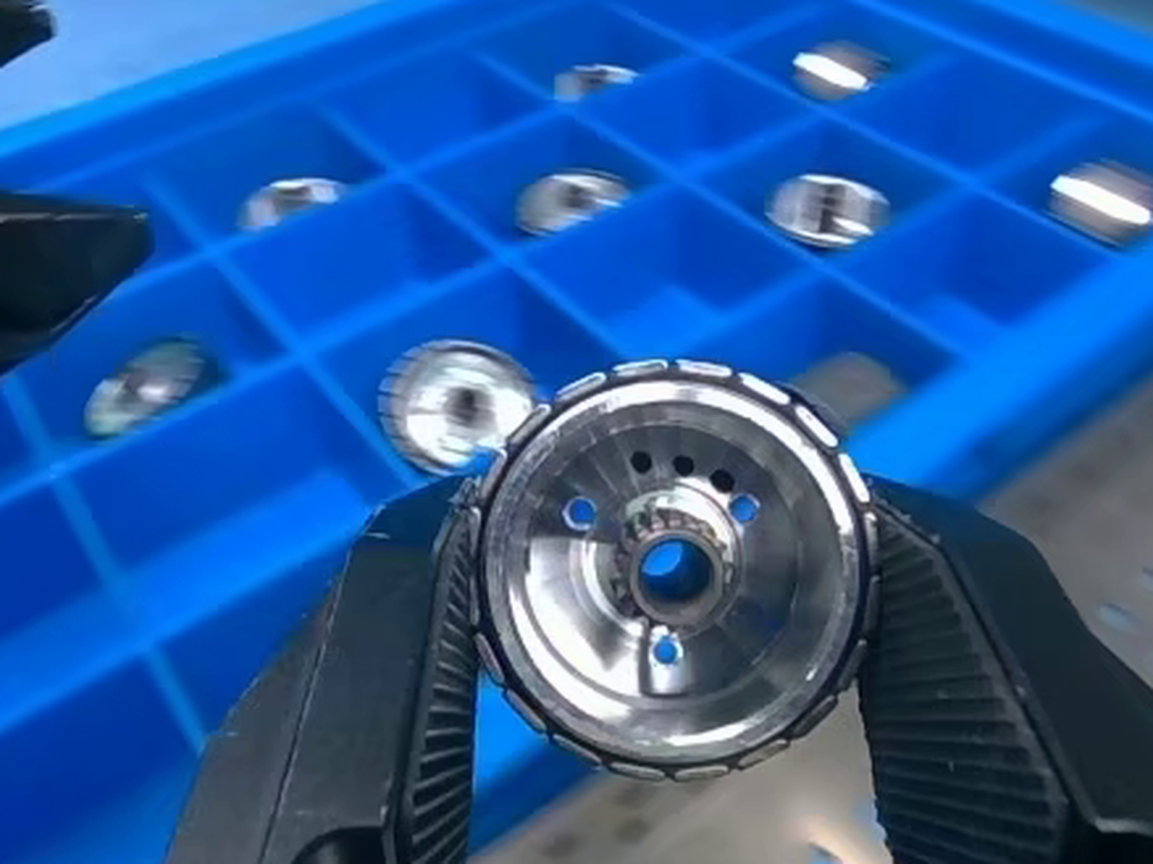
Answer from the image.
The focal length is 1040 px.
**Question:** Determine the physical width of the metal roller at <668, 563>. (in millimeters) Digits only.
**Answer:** 33

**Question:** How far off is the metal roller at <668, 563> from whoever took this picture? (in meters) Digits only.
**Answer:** 0.091

